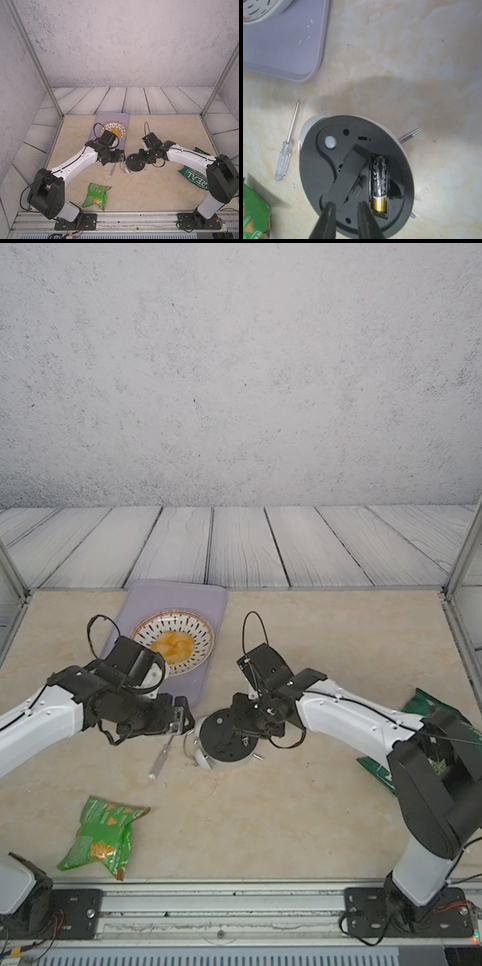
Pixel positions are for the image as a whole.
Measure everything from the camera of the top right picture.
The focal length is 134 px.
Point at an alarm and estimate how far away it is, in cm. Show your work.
Pixel: (314, 176)
Edge pixels: (299, 172), (413, 183)
Apparent size = √((413 - 299)² + (183 - 172)²) = 115 px
True size ≈ 11.1 cm
Depth = focal length × true size / apparent size = 134 × 11.1 / 115 = 12.9 cm
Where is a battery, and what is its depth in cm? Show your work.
Pixel: (379, 182)
Edge pixels: (379, 155), (379, 216)
Apparent size = 216 - 155 = 61 px
True size ≈ 5.0 cm
Depth = focal length × true size / apparent size = 134 × 5.0 / 61 = 11.0 cm
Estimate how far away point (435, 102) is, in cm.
13.2
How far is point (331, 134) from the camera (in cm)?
12.5
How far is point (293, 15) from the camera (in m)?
0.184
